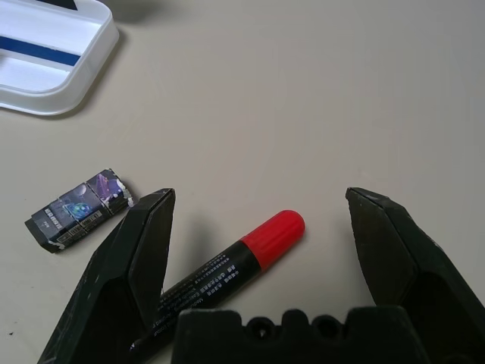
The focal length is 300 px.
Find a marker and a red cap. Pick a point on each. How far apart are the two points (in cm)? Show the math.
Marker: at (256, 250), depth: about 13.4 cm
Red cap: at (278, 234), depth: about 14.0 cm
Offset in the image plane: about 1.2 cm
Depth offset = 14.0 - 13.4 = 0.6 cm
Distance = sqrt(offset in the image plane^2 + depth offset^2) = sqrt(1.2^2 + 0.6^2) = 1.3 cm
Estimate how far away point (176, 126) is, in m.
0.18
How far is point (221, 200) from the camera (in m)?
0.16
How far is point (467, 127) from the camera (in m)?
0.20
